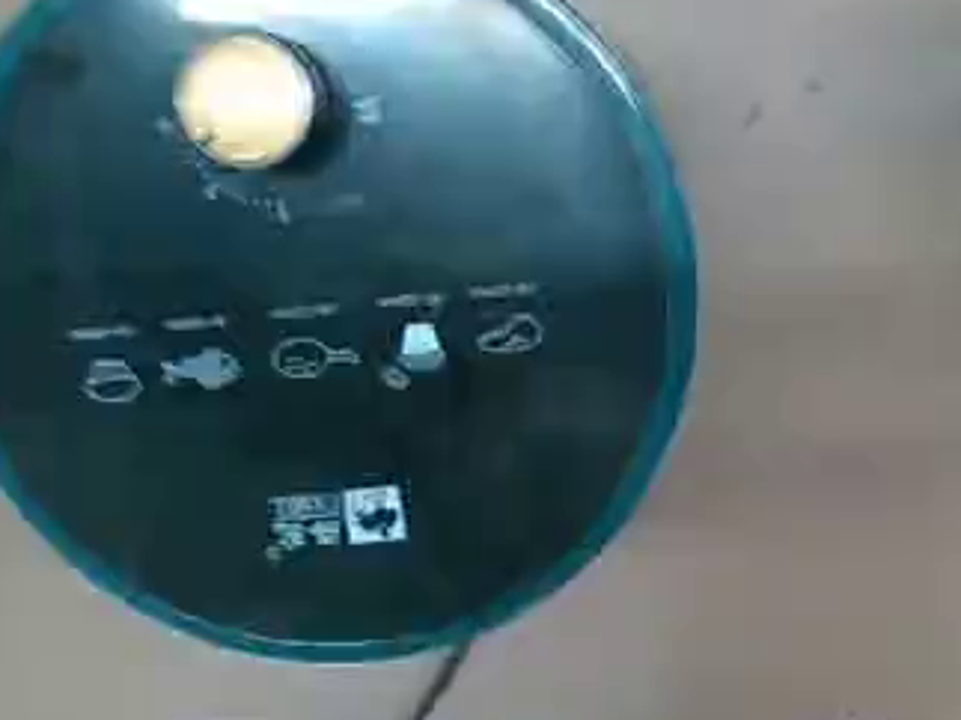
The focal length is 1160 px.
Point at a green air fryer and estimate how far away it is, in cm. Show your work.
Pixel: (310, 272)
Edge pixels: (28, 7), (599, 551)
Size in pixels = sqrt((599 - 28)^2 + (551 - 7)^2) = 789 px
Physical size ≈ 20.9 cm
Distance = focal length * physical size / size in pixels = 1160 * 20.9 / 789 = 30.7 cm
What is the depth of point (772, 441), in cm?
58.5
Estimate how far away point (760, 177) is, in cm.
55.4
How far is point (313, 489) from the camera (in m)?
0.321
